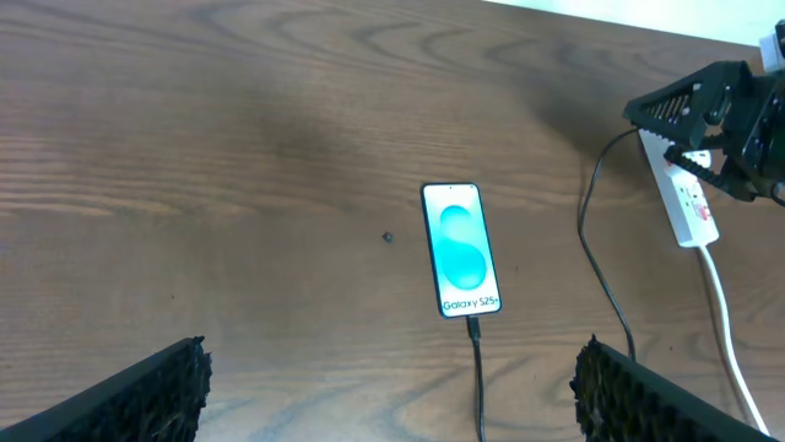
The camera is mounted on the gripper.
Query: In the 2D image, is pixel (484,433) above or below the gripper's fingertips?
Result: In the 2D image, pixel (484,433) is below the gripper's fingertips.
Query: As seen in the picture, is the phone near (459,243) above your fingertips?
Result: Yes.
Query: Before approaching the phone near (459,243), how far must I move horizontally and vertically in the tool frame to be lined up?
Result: Move the gripper 3.0 inches right and 6.3 inches down.
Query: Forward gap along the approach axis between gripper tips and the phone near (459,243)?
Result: Around 13.5 inches to go.
